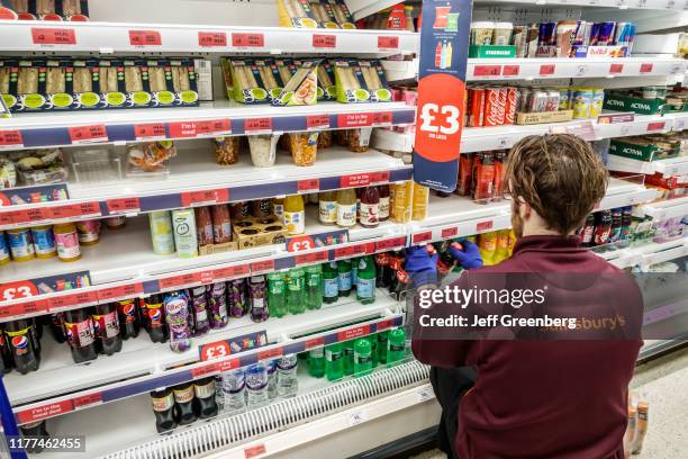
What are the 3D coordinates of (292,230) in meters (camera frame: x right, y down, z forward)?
(-0.24, 0.00, 2.27)

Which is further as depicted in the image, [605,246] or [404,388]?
[605,246]

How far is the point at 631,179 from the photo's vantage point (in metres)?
3.42

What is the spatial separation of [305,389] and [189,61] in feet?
5.53

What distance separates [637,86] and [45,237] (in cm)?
354

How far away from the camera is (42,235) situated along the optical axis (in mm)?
1960

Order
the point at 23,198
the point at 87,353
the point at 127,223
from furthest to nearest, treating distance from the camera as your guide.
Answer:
the point at 127,223 → the point at 87,353 → the point at 23,198

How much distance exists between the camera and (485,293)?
1.36 metres

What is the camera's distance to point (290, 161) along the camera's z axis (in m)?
2.32

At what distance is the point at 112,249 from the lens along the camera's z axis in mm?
2146

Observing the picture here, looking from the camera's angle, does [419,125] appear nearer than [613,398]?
No

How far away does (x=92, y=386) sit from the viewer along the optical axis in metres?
1.99

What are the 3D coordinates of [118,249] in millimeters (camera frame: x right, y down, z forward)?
(-998, 87, 2146)

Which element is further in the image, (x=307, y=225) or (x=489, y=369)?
(x=307, y=225)

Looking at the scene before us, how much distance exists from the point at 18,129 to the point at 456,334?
1.52m

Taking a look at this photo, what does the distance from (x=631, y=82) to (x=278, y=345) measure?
2888 mm

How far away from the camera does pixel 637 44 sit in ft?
10.5

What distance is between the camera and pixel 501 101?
2.61 m

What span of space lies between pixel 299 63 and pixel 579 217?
1552 millimetres

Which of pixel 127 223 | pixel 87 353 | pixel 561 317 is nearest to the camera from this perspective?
pixel 561 317

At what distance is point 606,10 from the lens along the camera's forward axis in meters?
3.19

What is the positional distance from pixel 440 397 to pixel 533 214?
3.29 ft

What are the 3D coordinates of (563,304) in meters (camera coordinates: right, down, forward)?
(0.58, 0.20, 1.29)
